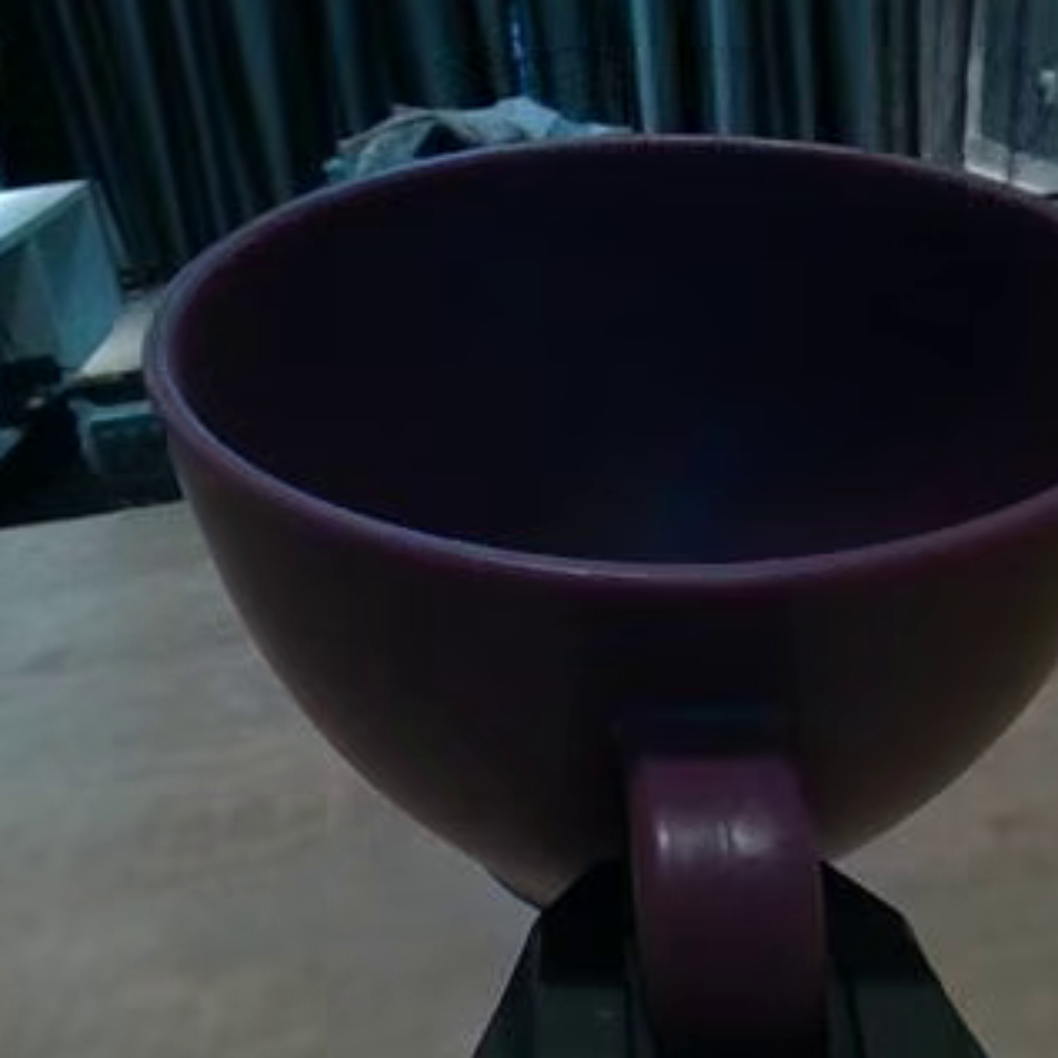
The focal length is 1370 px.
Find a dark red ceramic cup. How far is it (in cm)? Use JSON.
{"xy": [662, 492], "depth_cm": 18.1}
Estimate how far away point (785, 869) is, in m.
0.08
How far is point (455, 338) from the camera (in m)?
0.17
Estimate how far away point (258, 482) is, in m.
0.10
